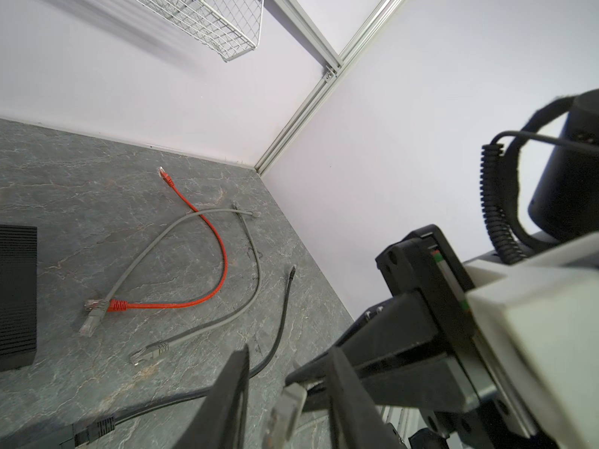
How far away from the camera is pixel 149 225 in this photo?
41.9cm

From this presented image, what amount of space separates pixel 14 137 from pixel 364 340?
53.3 centimetres

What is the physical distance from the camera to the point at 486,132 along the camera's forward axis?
63.2 centimetres

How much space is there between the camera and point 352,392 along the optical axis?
7.6cm

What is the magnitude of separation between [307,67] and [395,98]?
0.260 m

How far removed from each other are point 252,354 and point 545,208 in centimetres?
40.2

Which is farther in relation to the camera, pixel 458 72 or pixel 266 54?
pixel 458 72

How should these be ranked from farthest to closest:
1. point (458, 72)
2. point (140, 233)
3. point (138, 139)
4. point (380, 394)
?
point (458, 72)
point (138, 139)
point (140, 233)
point (380, 394)

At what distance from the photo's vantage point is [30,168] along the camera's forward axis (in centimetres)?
33.4

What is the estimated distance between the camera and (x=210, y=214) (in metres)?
0.552

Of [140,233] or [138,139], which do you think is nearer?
[140,233]

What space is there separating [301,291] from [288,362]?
0.184m

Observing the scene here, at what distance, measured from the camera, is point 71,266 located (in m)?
0.302

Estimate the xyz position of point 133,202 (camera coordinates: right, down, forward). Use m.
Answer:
(-0.294, -0.037, 0.427)

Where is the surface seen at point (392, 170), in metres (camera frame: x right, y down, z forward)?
(0.258, -0.144, 0.731)

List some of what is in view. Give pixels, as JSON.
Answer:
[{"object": "plug", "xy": [286, 408]}, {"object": "black cable", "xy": [282, 328]}, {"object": "red cable", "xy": [225, 267]}]

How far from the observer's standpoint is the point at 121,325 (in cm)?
30.3

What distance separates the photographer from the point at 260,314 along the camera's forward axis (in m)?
0.483
